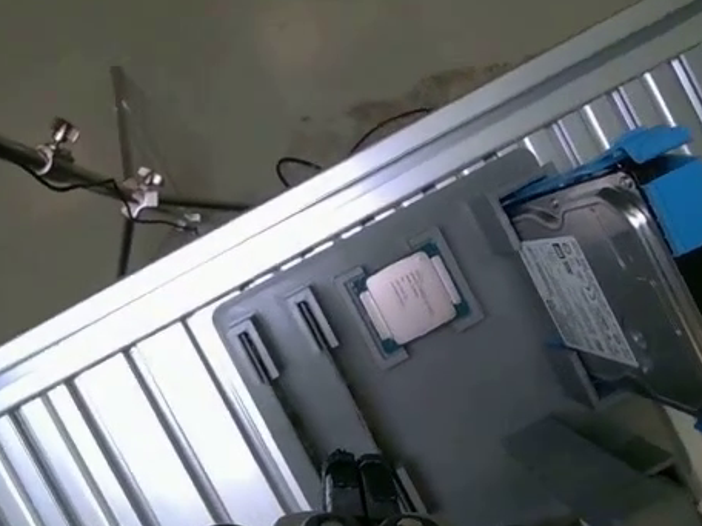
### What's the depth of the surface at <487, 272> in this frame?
roughly 348mm

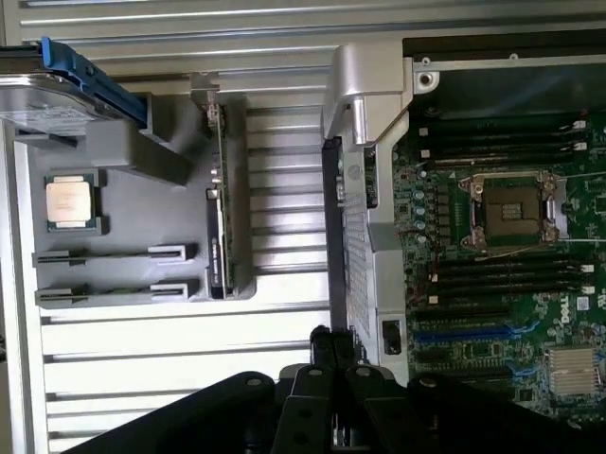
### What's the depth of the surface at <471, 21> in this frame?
roughly 373mm

